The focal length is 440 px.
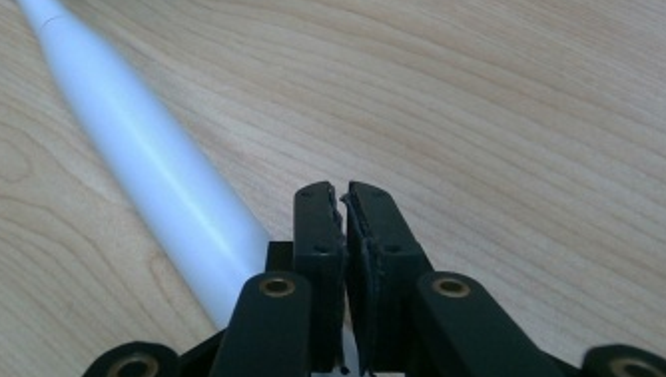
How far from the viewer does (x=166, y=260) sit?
0.13 m

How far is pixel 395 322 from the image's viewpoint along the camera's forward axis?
2.99 inches

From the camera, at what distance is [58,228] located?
0.13 meters

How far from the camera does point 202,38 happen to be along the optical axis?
0.16 meters

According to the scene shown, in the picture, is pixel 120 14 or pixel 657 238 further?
pixel 120 14

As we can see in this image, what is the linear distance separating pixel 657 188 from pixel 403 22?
10.0 cm

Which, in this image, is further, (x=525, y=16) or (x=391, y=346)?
(x=525, y=16)

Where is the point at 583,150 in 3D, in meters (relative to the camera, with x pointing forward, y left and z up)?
(0.147, -0.081, 0.012)

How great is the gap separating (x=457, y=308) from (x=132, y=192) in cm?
10.0

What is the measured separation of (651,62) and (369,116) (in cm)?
10.4

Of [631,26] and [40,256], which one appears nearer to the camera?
[40,256]

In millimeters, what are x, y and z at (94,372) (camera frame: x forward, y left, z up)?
(53, 30, -23)

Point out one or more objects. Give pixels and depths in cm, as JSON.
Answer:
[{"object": "white toothbrush", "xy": [134, 164], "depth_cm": 12.3}]

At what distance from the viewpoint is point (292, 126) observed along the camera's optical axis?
146 millimetres

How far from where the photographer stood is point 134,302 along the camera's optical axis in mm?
121

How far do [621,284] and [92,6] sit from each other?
20.6 cm

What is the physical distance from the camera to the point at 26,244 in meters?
0.13

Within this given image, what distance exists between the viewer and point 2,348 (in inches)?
4.48
